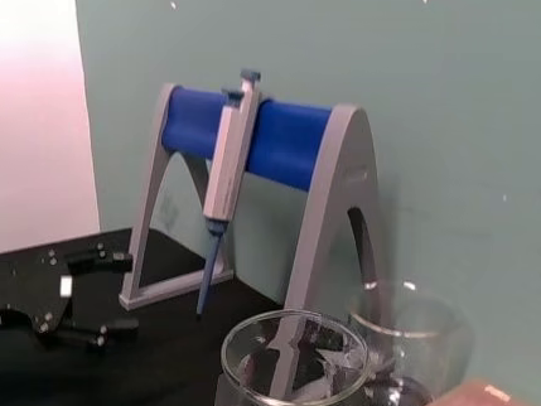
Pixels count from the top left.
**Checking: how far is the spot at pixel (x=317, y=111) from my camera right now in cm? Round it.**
41 centimeters

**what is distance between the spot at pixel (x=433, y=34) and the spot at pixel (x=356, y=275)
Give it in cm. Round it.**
25 centimeters

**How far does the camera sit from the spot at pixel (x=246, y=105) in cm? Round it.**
44 centimeters

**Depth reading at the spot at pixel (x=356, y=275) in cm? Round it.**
53 centimeters

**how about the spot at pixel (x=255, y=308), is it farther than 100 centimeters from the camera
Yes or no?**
No

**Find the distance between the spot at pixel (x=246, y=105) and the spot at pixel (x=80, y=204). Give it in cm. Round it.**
78 centimeters

